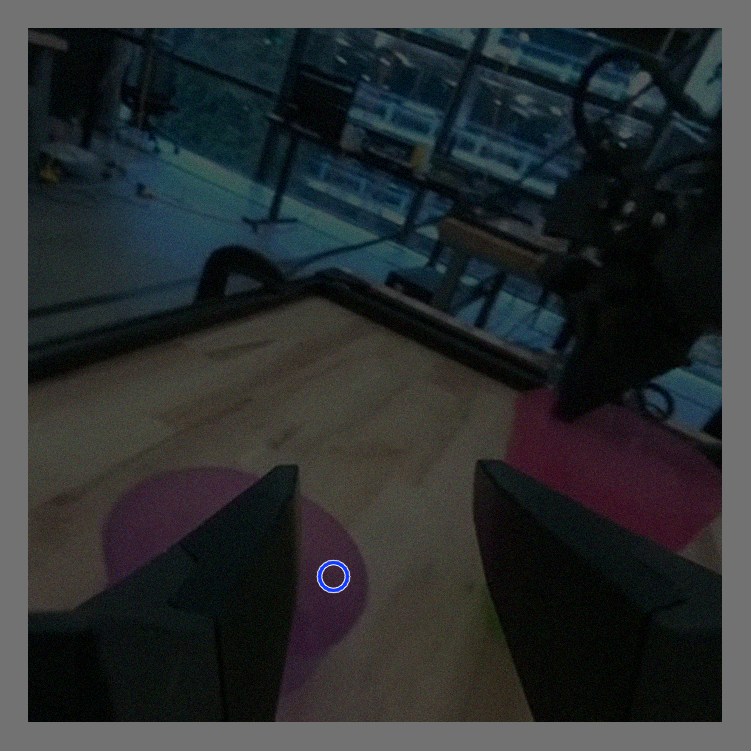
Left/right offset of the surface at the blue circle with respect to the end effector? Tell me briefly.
About 0.3 inches to the left.
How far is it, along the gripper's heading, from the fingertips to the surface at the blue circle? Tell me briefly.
6.3 inches or so.
